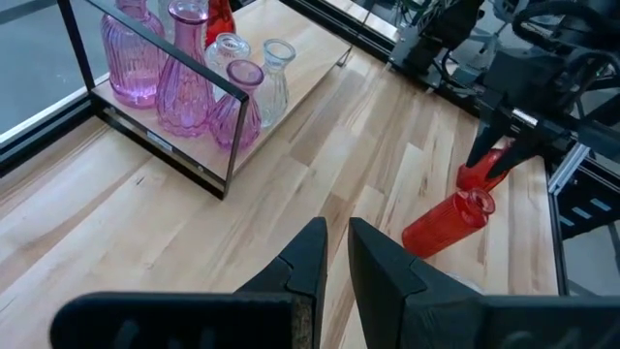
How far should the end effector advance along its axis to be level with the pink vase at <246, 76>? Use cm.
Answer:
approx. 22.8 centimetres
The pink vase at <246, 76> is the target. How far do I shift sideways and vertically to align? Use cm.
Answer:
left 7.5 centimetres; up 4.4 centimetres
